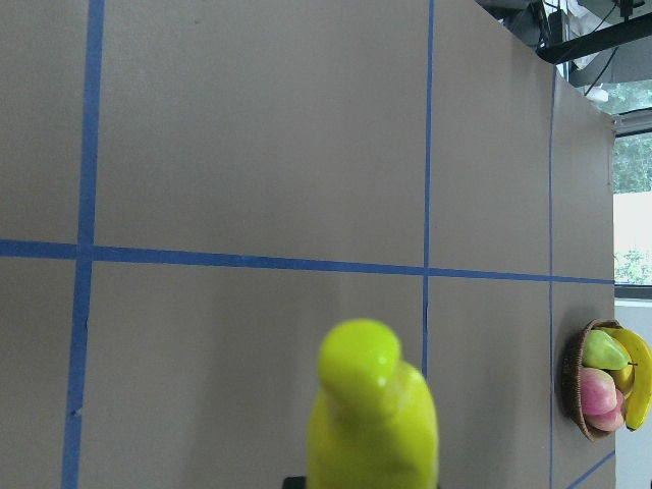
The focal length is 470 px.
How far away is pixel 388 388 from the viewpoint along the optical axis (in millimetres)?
107

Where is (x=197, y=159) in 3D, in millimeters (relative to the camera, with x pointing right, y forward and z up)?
(-100, 367, 68)

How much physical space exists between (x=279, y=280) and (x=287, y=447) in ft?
0.49

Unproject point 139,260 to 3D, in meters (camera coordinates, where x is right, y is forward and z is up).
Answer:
(-0.132, 0.333, -0.010)

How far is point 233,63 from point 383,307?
0.949 ft

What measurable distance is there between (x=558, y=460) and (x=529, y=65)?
0.70 metres

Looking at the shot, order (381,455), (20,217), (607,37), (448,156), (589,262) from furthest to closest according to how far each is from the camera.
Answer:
(589,262) → (607,37) → (448,156) → (20,217) → (381,455)

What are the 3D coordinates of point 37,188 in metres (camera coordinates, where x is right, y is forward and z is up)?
(-0.178, 0.290, 0.036)

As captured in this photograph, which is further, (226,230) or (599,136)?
(599,136)

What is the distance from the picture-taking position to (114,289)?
0.32m

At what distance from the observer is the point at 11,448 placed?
27.7 cm

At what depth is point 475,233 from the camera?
2.175 ft

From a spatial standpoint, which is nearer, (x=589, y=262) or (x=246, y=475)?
(x=246, y=475)

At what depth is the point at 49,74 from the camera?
297mm

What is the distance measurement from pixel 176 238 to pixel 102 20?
157 millimetres

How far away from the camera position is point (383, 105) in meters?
0.53

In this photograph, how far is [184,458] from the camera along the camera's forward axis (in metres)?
0.35

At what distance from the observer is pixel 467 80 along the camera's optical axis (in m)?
0.66

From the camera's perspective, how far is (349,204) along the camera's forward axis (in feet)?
1.60

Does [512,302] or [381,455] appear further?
[512,302]

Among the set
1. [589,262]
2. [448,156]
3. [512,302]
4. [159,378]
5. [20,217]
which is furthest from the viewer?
[589,262]

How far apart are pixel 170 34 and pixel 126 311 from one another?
0.679ft

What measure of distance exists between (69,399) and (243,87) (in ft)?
0.88
